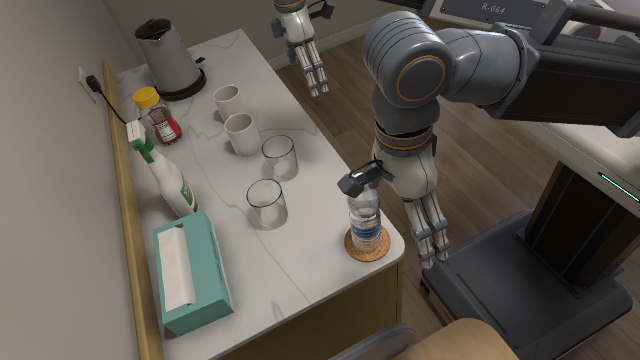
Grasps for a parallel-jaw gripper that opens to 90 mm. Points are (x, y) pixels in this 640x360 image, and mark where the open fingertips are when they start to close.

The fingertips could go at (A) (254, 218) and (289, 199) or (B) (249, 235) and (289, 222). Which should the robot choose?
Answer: A

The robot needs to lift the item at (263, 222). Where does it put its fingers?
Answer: [[251, 217], [289, 203]]

